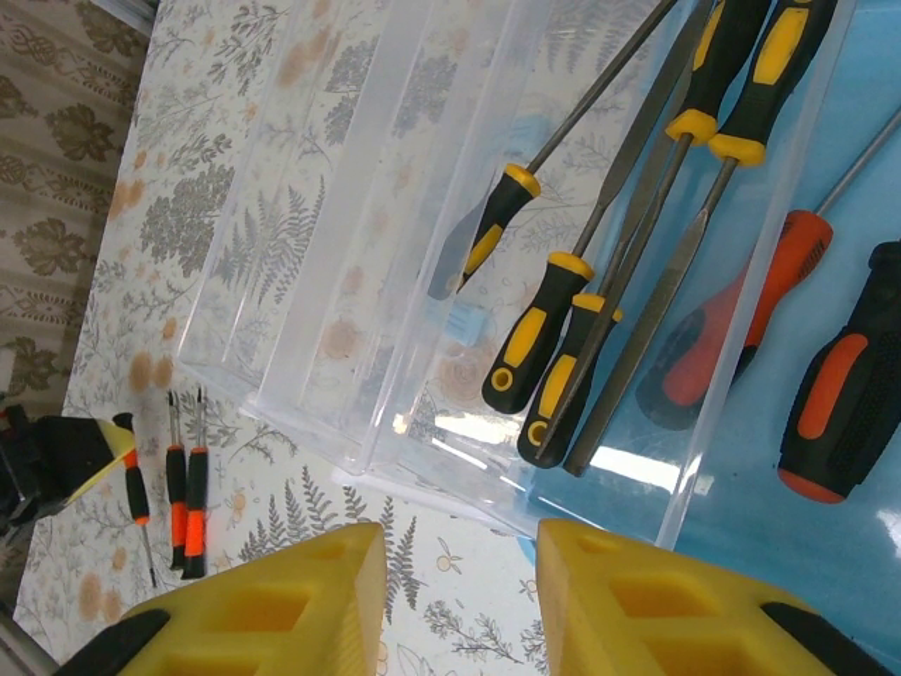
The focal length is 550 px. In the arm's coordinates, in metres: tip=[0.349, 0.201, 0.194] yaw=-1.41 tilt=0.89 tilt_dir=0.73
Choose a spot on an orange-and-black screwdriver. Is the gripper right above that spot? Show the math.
Orange-and-black screwdriver: at (176, 475)
Going straight down, the gripper lands at: (687, 509)
Gap right in the picture ≈ -0.375 m
Gap up in the picture ≈ 0.024 m
Picture right, in the arm's axes = (cos(yaw), sin(yaw)) = (cos(-1.41), sin(-1.41)) = (0.160, -0.987)
Picture up, in the arm's axes = (-sin(yaw), cos(yaw)) = (0.987, 0.160)
Move = gap right × picture right + gap up × picture up = -0.375 × (0.160, -0.987) + 0.024 × (0.987, 0.160) = (-0.036, 0.374) m
Goal = tip + move = (0.349, 0.201) + (-0.036, 0.374) = (0.313, 0.575) m
Length of the move = √((-0.036)² + 0.374²) = 0.376 m
Lined up (within 0.02 m)? 0.376 ≥ 0.02, so no
